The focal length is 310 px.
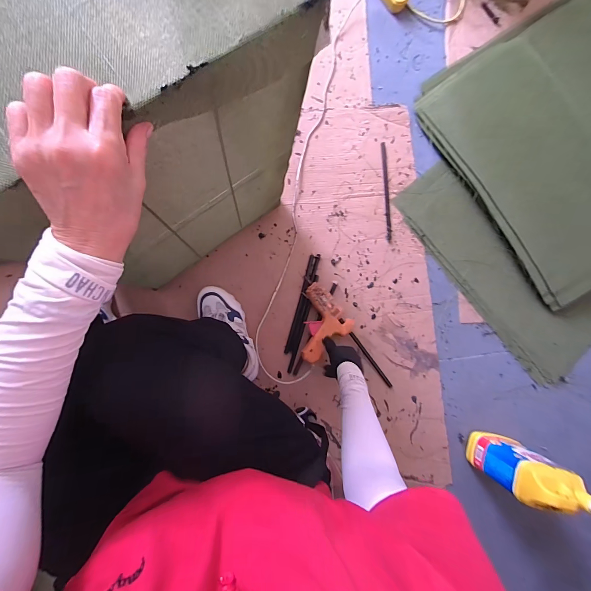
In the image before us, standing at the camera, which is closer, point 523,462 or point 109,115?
point 109,115

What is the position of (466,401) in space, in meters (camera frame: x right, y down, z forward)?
(0.490, 0.304, 0.890)

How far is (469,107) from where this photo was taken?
806mm

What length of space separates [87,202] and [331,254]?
664 millimetres

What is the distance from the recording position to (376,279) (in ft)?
2.80

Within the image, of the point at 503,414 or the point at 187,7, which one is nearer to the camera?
the point at 187,7

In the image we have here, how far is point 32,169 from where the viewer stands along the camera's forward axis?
213 mm

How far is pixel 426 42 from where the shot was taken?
89.8 cm

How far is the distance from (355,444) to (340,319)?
346mm

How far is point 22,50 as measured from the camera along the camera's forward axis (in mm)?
245

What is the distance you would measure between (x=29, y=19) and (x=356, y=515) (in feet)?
1.76

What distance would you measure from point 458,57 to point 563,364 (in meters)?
0.94

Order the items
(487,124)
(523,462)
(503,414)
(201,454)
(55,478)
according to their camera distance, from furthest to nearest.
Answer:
(503,414) → (487,124) → (523,462) → (201,454) → (55,478)

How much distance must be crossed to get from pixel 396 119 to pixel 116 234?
2.844 ft

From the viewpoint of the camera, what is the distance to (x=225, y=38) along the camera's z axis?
0.861 feet

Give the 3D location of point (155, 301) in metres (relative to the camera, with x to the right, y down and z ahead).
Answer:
(-0.356, 0.015, 0.791)

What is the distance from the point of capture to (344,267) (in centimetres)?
84.5

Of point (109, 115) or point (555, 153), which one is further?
point (555, 153)

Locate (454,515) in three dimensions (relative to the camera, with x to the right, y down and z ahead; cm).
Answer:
(16.2, 22.4, 31.6)

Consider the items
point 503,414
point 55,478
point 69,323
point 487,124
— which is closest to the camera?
point 69,323

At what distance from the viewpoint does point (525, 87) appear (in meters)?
0.82

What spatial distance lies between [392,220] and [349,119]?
301 millimetres

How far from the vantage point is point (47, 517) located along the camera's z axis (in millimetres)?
359
